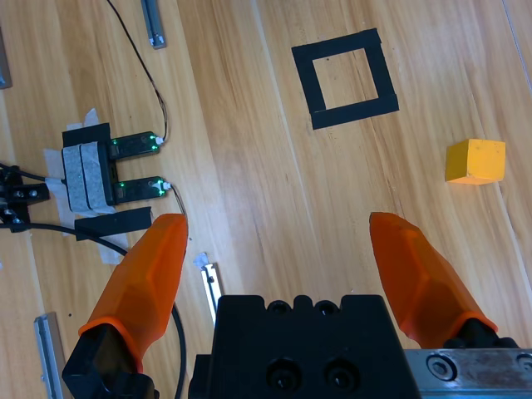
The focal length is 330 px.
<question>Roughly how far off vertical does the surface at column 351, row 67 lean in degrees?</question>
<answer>90</answer>
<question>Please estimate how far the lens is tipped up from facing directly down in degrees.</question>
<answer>5</answer>
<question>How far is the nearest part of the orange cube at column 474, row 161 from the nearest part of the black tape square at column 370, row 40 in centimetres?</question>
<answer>7</answer>
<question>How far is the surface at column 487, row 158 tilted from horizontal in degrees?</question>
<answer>1</answer>
